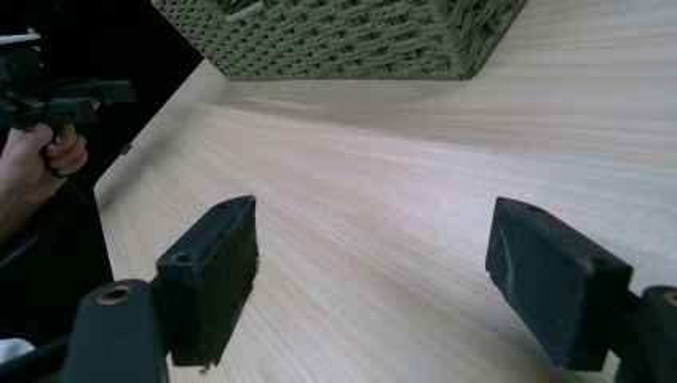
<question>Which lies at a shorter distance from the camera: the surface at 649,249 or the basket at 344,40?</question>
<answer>surface at 649,249</answer>
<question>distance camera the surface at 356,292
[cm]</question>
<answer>15.2</answer>
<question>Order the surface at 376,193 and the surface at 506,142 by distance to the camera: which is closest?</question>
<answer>surface at 506,142</answer>
